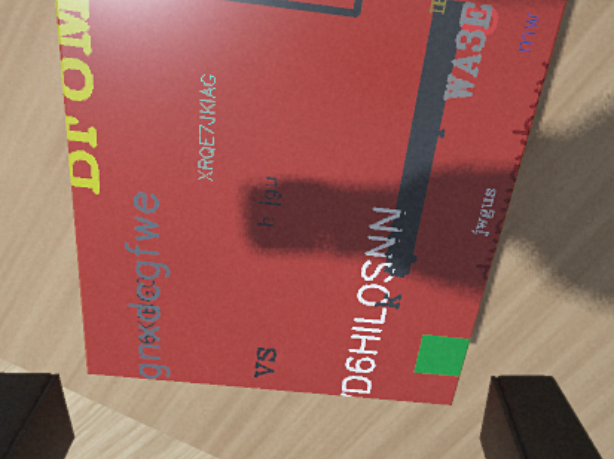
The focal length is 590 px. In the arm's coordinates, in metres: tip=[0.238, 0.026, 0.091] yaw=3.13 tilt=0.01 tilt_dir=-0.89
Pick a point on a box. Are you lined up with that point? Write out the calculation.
Box: pixel (298, 153)
Spot straight below the gripper: (303, 174)
Error right in the image ~ -0.002 m
Error up in the image ~ 0.006 m
Image right, in the arm's axes = (cos(yaw), sin(yaw)) = (cos(3.13), sin(3.13)) = (-1.000, 0.012)
Image up, in the arm's axes = (-sin(yaw), cos(yaw)) = (-0.012, -1.000)
Move = error right * image right + error up * image up = -0.002 * (-1.000, 0.012) + 0.006 * (-0.012, -1.000) = (0.002, -0.006) m
New position = tip + move = (0.238, 0.026) + (0.002, -0.006) = (0.240, 0.020) m
Length of the move = sqrt(0.002**2 + (-0.006)**2) = 0.006 m
Lined up (within 0.02 m)? 0.006 < 0.02, so yes
